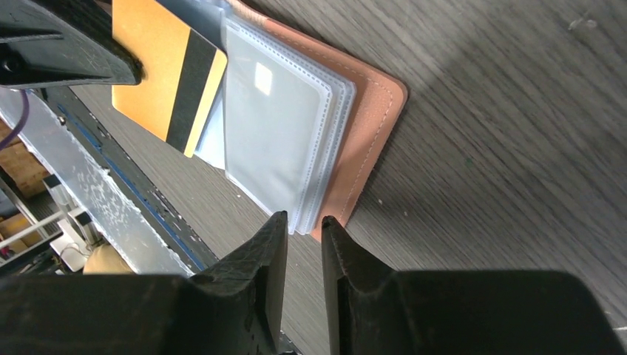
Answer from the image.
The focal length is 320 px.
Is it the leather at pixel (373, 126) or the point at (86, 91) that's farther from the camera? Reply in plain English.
Between the leather at pixel (373, 126) and the point at (86, 91), the one lying at greater depth is the point at (86, 91).
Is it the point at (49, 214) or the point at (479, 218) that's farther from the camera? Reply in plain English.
Between the point at (49, 214) and the point at (479, 218), the one lying at greater depth is the point at (49, 214).
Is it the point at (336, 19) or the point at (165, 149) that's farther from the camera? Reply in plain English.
Between the point at (336, 19) and the point at (165, 149), the one lying at greater depth is the point at (165, 149).
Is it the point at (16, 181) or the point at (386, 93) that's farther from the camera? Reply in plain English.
Between the point at (16, 181) and the point at (386, 93), the one lying at greater depth is the point at (16, 181).
